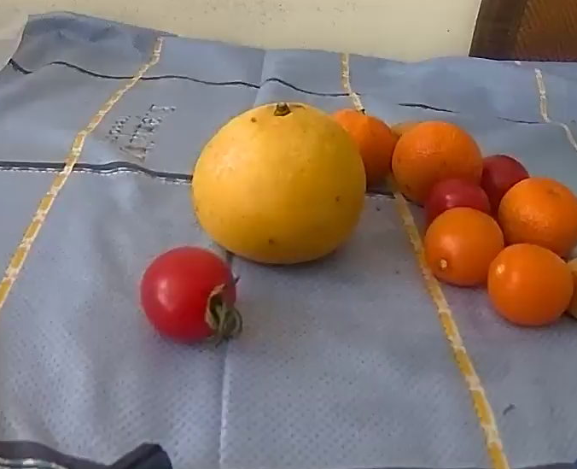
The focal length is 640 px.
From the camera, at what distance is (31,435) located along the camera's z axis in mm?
154

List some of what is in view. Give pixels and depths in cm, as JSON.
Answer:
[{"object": "large yellow citrus", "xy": [276, 183], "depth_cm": 21.0}, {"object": "single red tomato", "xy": [187, 292], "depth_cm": 18.1}, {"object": "blue striped tablecloth", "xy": [347, 404], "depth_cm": 17.5}]

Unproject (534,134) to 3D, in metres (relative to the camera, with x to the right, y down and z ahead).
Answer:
(0.166, -0.071, 0.410)

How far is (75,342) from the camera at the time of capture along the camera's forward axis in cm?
18.6

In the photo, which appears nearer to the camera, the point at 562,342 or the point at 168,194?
the point at 562,342

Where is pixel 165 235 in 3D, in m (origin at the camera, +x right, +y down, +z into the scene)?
(-0.048, 0.000, 0.245)

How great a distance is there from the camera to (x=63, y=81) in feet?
1.310

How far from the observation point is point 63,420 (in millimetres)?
160

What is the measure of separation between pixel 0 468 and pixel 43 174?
16.8 cm

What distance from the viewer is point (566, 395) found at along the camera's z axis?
186 millimetres

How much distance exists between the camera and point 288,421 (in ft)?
0.555

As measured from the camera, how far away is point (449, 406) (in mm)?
178

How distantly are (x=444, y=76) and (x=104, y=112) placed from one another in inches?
10.49

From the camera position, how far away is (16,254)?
0.740 ft

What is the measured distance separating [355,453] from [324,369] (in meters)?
0.032

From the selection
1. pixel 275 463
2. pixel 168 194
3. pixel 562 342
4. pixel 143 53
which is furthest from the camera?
pixel 143 53

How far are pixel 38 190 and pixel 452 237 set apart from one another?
0.177 meters

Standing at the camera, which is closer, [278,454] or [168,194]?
[278,454]
